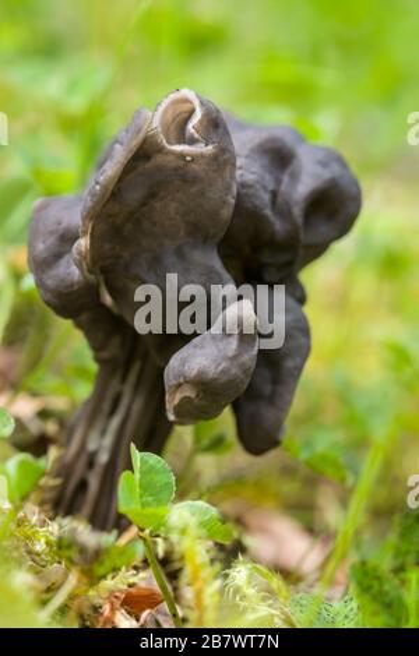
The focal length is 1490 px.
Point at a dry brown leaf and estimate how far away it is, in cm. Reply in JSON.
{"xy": [284, 542], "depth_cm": 29.6}
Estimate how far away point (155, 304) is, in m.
0.231
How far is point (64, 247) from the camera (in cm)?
23.6
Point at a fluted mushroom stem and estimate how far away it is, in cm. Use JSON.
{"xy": [112, 434], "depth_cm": 25.4}
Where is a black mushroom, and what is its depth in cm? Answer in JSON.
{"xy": [210, 244], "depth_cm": 23.1}
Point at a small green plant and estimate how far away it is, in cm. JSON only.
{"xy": [164, 512], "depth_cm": 20.0}
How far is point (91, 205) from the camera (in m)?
0.221
